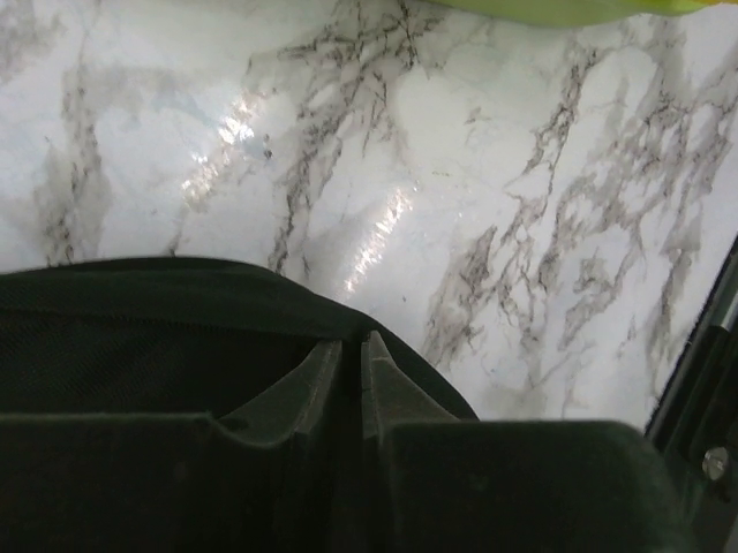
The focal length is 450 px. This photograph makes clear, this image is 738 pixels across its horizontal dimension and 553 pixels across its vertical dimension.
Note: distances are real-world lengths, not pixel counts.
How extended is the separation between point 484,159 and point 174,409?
21.5 centimetres

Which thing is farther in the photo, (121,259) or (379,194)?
(379,194)

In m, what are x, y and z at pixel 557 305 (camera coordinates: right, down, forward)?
(0.125, 0.016, 0.304)

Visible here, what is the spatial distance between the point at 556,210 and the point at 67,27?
0.916ft

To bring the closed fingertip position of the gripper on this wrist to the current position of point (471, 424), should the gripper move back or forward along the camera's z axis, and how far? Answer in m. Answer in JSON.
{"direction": "back", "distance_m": 0.115}

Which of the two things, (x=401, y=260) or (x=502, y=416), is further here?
(x=502, y=416)

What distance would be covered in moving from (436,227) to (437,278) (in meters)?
0.030

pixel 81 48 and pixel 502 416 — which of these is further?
pixel 502 416

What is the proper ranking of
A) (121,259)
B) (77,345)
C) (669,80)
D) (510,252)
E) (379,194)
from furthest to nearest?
(669,80), (510,252), (379,194), (121,259), (77,345)

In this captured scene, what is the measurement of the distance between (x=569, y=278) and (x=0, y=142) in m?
0.316

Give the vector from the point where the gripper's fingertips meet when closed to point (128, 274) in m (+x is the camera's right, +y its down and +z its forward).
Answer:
(-0.097, -0.022, 0.042)

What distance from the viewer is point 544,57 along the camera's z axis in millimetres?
283

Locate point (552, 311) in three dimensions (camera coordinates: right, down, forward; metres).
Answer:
(0.122, 0.020, 0.303)

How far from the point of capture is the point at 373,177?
24.6cm

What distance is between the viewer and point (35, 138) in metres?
0.188

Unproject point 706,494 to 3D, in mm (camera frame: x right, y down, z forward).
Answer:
(284, 181, 380)

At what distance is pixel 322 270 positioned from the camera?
240mm

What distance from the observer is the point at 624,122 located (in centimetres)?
31.4

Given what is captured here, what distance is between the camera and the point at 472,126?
26.7 centimetres

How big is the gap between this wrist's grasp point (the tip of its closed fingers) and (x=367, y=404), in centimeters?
6.3

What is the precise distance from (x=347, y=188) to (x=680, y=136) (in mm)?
270

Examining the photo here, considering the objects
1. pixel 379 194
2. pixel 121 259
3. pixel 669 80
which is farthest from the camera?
pixel 669 80

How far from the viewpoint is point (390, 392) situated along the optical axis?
92 millimetres

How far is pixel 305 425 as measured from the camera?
0.239ft

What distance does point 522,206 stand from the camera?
0.286m

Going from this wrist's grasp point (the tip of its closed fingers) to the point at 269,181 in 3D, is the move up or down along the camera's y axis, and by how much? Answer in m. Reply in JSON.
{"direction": "up", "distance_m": 0.069}

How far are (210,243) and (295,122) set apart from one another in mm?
74
